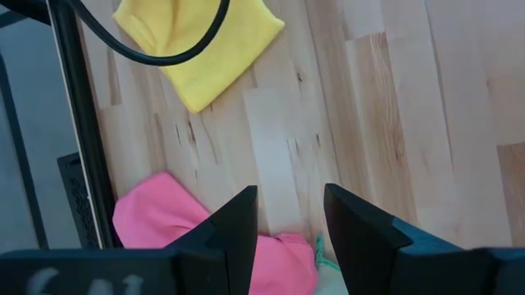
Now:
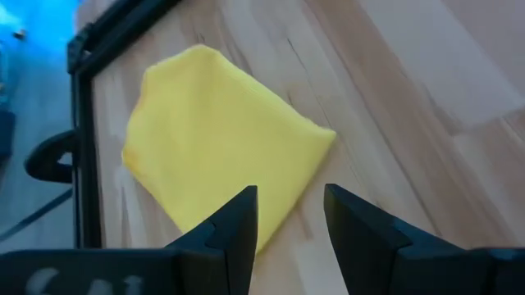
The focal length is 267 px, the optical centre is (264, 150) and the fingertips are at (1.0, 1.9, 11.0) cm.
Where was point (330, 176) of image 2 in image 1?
[275, 51]
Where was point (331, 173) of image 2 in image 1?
[275, 50]
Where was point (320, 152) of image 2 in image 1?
[271, 35]
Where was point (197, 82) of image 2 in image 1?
out of view
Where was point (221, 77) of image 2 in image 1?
out of view
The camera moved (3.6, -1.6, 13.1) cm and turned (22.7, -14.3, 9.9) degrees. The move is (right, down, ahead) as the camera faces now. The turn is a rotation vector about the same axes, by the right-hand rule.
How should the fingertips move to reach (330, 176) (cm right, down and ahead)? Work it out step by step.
In image 1: (275, 51)
Lens distortion: small
Without the rotation = (275, 51) rotated by (-22.7, 14.3, -9.9) degrees = (333, 153)
Disparity in y = 153 - 176 = -23 px
Pixels from centre = 153 - 150 = 3 px
Depth = (focal length × move down - pixels from centre × move ahead) / disparity = (267 × (-1.6) - 3 × 13.1) / (-23) = (-427.2 - 39.3) / (-23) = -466.5 / (-23) = 20.3 cm
Right of the camera = (x - centre x) × depth / focal length = (330 - 264) × 20.3 / 267 = 5.0 cm
Down from the camera = (y - centre y) × depth / focal length = (176 - 150) × 20.3 / 267 = 2.0 cm
Offset = (right, down, depth) - fingertips = (5.0, 2.0, 20.3) - (1.0, 1.9, 11.0) = (4.0, 0.1, 9.3) cm
Would the fingertips close on that exact spot? no
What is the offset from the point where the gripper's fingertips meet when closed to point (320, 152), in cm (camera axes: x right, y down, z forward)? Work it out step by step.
In image 1: (271, 35)
Lens distortion: small, but there's too little parallax to triangulate reliably
Estimated depth ≈ 20.0 cm
Right of the camera = (x - centre x) × depth / focal length = (320 - 264) × 20.0 / 267 = 4.2 cm
Down from the camera = (y - centre y) × depth / focal length = (152 - 150) × 20.0 / 267 = 0.1 cm
Offset = (right, down, depth) - fingertips = (4.2, 0.1, 20.0) - (1.0, 1.9, 11.0) = (3.2, -1.8, 9.0) cm
Would the fingertips close on that exact spot? no
